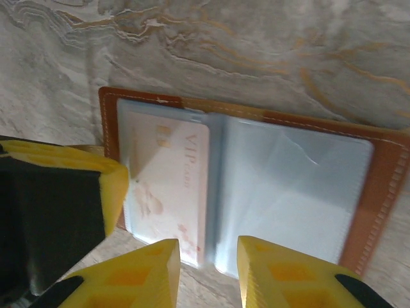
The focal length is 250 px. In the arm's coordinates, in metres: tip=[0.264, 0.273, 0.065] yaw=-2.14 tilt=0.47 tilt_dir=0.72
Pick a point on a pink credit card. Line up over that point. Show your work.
Pink credit card: at (171, 186)
Where the gripper would land: (247, 195)
Offset right in the picture ≈ -0.042 m
Offset up in the picture ≈ 0.002 m
Picture right, in the arm's axes = (cos(yaw), sin(yaw)) = (cos(-2.14), sin(-2.14)) = (-0.539, -0.842)
Picture up, in the arm's axes = (-sin(yaw), cos(yaw)) = (0.842, -0.539)
Move = offset right × picture right + offset up × picture up = -0.042 × (-0.539, -0.842) + 0.002 × (0.842, -0.539) = (0.024, 0.034) m
Target = tip + move = (0.264, 0.273) + (0.024, 0.034) = (0.288, 0.307) m
Distance to move = √(0.024² + 0.034²) = 0.042 m
Lined up before moving (within 0.02 m)? 0.042 ≥ 0.02, so no
